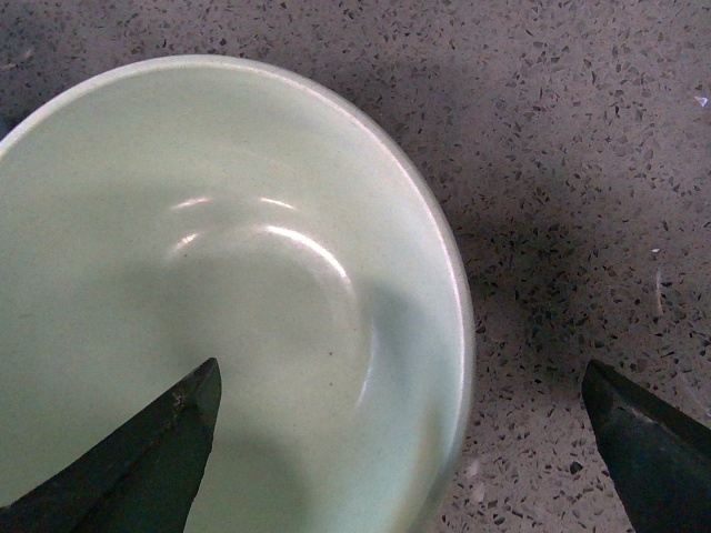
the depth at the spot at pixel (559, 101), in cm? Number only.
14.3

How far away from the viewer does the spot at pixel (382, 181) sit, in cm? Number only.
9.7

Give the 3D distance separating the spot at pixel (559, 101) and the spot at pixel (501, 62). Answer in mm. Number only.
23

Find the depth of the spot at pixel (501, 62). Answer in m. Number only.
0.147

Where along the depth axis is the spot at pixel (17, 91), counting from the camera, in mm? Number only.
177

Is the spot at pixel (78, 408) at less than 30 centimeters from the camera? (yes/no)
yes

